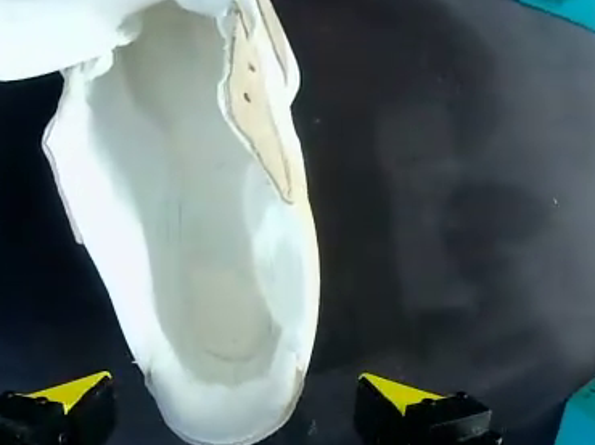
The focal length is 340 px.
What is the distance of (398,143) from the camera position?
0.708ft

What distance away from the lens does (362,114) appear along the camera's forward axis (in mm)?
213

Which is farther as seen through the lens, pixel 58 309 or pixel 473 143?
pixel 473 143

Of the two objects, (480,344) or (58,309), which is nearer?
(58,309)

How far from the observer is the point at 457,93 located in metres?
0.22

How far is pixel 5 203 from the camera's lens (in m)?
0.18

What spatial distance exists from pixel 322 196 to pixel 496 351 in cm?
19.1

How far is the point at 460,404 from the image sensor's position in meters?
0.08

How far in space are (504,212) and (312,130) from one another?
0.16 metres

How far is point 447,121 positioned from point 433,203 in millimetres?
62

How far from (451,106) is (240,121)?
0.19 meters

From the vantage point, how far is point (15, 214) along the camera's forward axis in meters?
0.18

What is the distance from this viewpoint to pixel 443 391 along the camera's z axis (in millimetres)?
224

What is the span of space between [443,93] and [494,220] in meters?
0.10

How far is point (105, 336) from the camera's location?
19.1 centimetres

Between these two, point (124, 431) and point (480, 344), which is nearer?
point (124, 431)

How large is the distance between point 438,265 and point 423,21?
0.608 feet

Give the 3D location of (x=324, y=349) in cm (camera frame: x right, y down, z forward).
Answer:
(1.9, 8.2, 21.0)

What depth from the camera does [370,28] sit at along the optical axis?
0.21m

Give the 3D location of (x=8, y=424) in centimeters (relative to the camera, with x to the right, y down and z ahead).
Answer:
(-6.5, 4.7, 4.6)

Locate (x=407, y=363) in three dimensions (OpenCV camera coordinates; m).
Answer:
(0.082, 0.097, 0.218)
